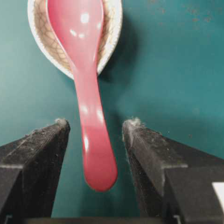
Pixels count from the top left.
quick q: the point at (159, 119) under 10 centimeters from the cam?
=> No.
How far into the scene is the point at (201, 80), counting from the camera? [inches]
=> It's 8.6 inches away.
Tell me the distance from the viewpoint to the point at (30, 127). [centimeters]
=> 20.7 centimeters, roughly.
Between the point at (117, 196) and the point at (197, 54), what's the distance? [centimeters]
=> Around 11.8 centimeters, point to point.
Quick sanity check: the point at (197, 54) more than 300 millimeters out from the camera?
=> No.
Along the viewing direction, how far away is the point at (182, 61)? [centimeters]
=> The point at (182, 61) sits about 22.4 centimeters away.
